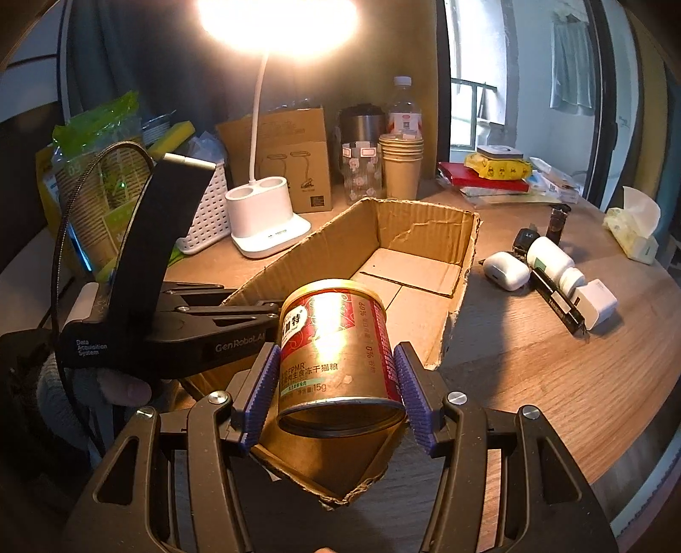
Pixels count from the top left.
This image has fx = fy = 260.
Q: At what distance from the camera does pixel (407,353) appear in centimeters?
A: 10.2 centimeters
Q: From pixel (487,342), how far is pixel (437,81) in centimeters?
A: 46.3 centimeters
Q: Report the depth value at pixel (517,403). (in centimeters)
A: 14.6 centimeters
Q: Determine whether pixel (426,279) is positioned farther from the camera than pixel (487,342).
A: yes
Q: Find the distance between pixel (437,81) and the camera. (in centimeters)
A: 36.6 centimeters
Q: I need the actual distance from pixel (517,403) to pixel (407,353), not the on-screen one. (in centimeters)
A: 13.2 centimeters
